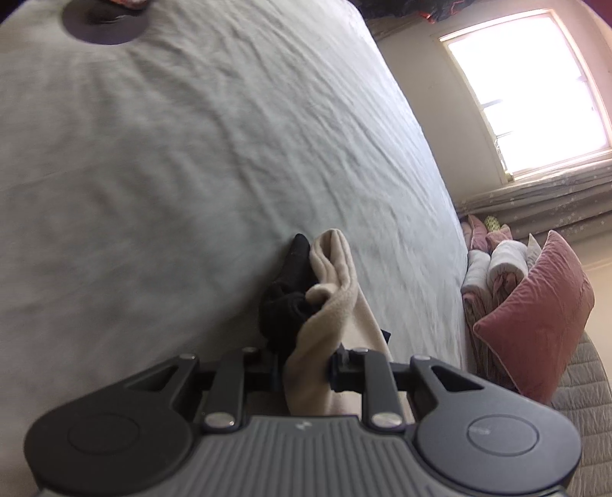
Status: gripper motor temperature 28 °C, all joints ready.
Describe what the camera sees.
A gripper with dark jaws is holding bunched cream and black fabric over a large surface covered in a wrinkled grey sheet. On the right are a pink cushion, some rolled or folded textiles and a quilted grey cover. A bright window with a curtain below it is near the top right, and the view is tilted.

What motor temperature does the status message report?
28 °C

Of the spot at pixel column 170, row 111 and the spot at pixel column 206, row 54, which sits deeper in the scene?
The spot at pixel column 206, row 54.

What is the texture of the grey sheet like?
Wrinkled, with soft creases

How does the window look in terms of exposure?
Very bright and overexposed

